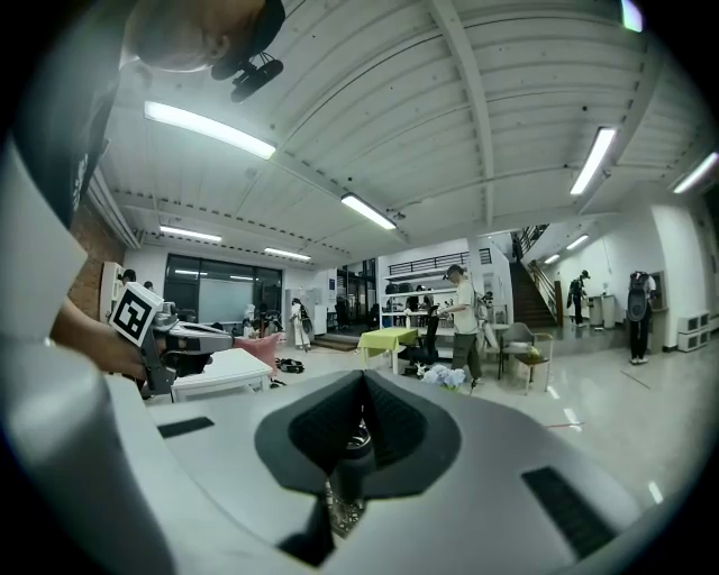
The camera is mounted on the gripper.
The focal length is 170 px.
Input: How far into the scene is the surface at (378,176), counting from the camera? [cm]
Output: 204.8 centimeters
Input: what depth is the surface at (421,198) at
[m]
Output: 2.501 meters
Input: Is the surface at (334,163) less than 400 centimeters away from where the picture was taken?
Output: yes
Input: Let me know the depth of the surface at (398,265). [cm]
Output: 586.8 centimeters
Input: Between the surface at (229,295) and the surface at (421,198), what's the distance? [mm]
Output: 5523 millimeters
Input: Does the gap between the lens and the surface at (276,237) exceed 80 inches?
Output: yes
